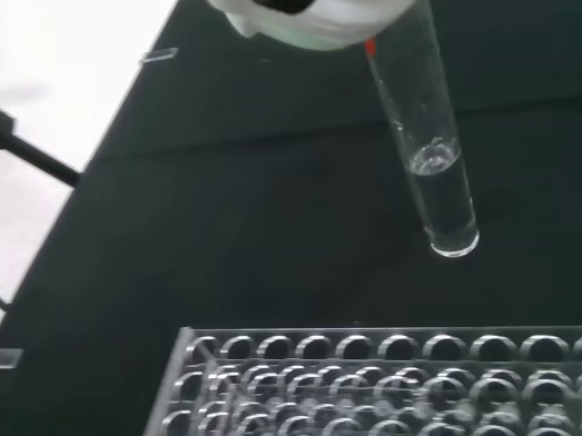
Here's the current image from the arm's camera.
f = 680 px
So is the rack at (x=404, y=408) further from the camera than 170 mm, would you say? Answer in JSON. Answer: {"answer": true}
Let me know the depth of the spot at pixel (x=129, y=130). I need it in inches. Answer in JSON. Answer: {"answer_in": 28.8}
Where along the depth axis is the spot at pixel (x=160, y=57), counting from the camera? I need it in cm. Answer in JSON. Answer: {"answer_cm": 82.2}
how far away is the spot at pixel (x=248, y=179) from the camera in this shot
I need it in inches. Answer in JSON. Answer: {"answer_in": 24.0}
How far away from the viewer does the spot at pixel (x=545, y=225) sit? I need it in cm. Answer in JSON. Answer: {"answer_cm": 47.1}
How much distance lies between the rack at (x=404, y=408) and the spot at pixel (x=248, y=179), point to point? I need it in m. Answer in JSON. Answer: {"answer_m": 0.280}
